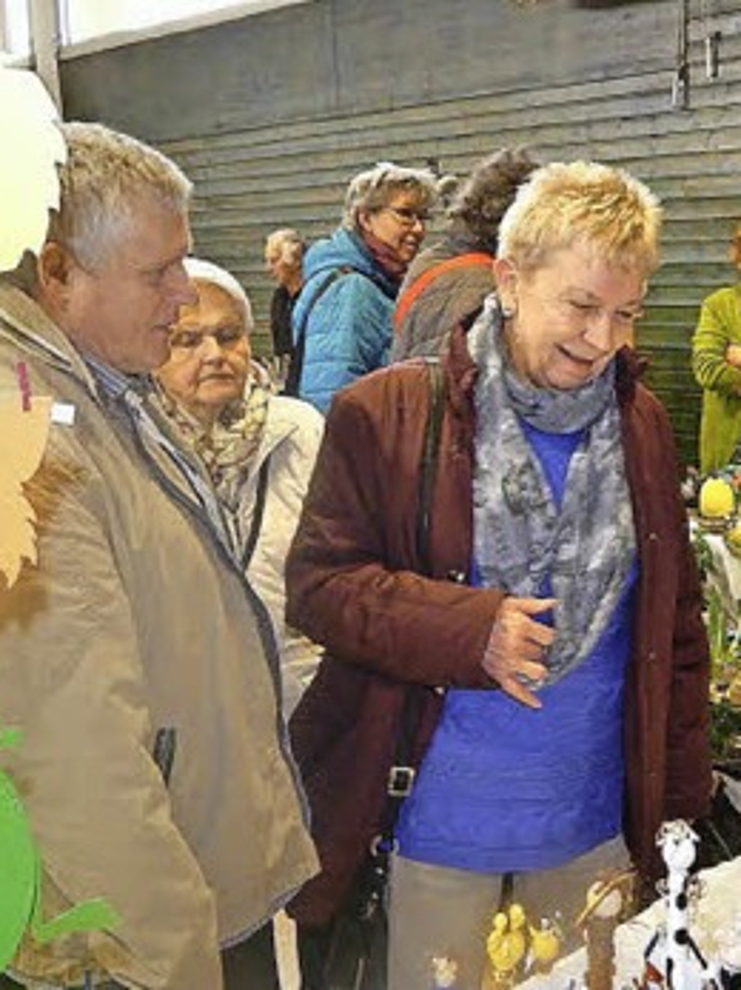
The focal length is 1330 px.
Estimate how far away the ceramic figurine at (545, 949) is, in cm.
122.0
